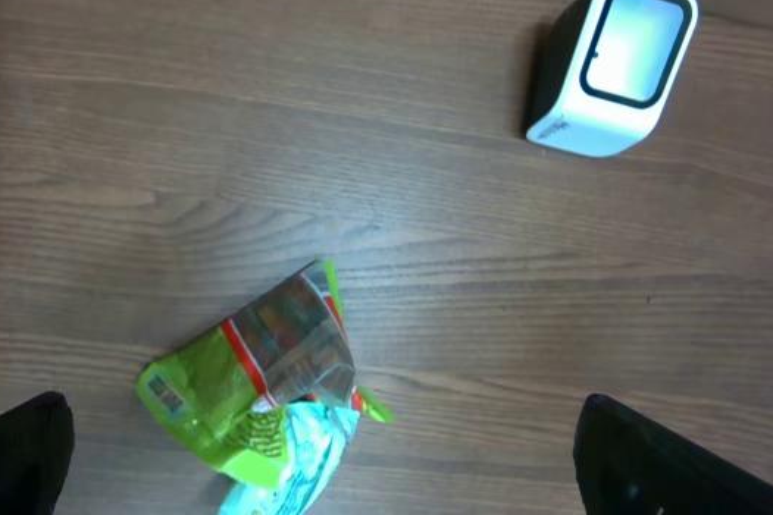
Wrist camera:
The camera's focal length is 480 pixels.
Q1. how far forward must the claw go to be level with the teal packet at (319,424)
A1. 18.2 centimeters

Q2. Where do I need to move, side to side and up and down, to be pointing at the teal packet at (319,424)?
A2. 0.2 centimeters right / 18.9 centimeters down

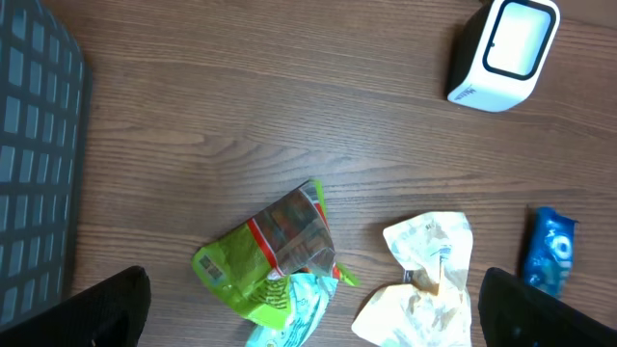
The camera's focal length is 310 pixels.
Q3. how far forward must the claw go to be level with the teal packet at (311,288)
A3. 18.1 centimeters

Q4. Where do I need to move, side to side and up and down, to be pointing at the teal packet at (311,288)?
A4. 0.2 centimeters right / 19.0 centimeters down

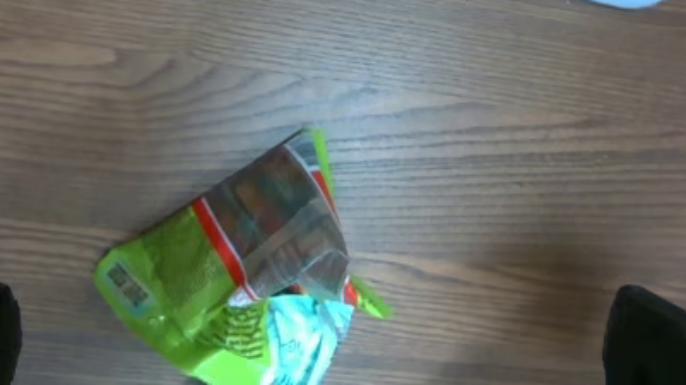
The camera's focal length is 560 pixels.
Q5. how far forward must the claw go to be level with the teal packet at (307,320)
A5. 18.2 centimeters

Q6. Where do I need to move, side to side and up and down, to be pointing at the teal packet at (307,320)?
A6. 0.2 centimeters right / 18.9 centimeters down

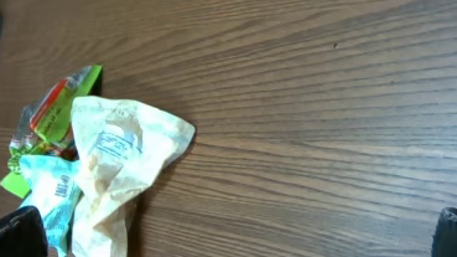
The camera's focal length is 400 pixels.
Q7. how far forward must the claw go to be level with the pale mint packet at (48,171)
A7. 27.8 centimeters

